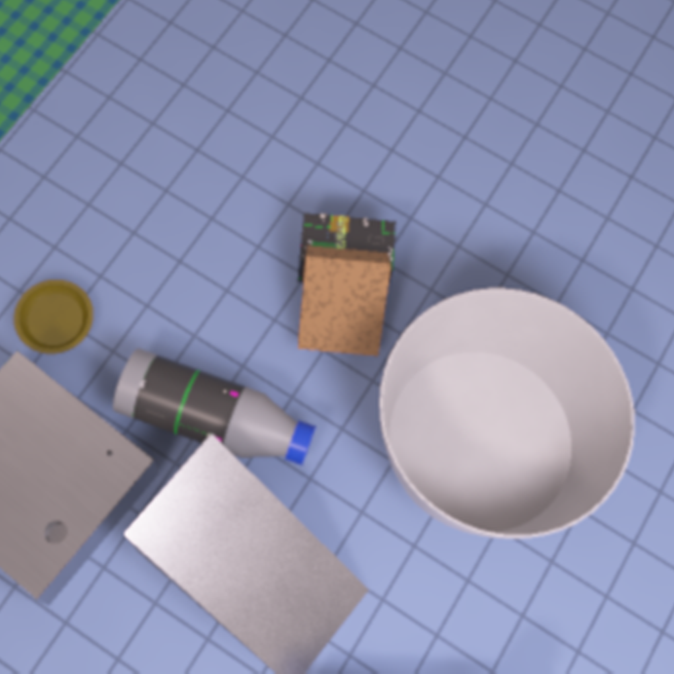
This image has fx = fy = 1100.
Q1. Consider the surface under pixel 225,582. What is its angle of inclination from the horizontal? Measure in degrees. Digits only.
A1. 30

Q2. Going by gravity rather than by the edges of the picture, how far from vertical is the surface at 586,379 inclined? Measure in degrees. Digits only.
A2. 10

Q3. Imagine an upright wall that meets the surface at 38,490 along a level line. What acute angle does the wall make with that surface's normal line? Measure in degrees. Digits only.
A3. 0

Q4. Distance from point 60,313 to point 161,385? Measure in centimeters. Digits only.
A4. 11.7

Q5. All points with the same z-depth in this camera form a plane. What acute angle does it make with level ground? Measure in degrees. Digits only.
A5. 19

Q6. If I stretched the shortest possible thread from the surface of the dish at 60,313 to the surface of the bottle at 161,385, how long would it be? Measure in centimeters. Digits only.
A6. 4.4

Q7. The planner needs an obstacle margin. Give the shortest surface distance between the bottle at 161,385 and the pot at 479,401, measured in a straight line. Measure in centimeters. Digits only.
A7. 4.8

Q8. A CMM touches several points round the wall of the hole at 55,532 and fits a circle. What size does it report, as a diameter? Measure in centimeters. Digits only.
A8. 1.5

